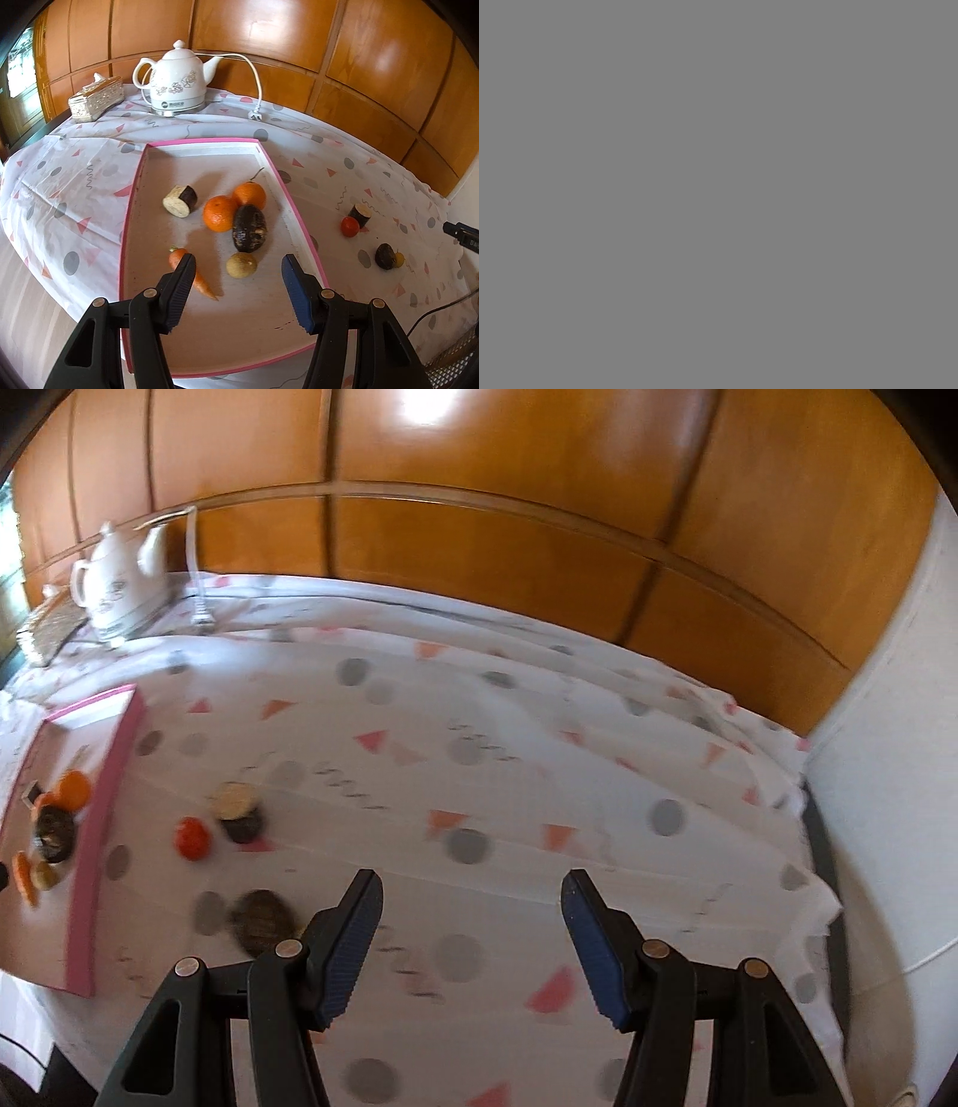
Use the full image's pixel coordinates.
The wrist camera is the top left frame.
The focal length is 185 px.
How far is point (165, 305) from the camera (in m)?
0.066
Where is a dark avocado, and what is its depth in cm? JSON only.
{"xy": [249, 228], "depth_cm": 17.1}
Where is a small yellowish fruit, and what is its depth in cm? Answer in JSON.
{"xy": [241, 265], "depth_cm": 15.9}
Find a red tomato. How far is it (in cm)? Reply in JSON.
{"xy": [349, 226], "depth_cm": 22.5}
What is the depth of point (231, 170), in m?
0.272
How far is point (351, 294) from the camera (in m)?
0.176
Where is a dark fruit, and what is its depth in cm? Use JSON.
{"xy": [384, 256], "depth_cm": 20.1}
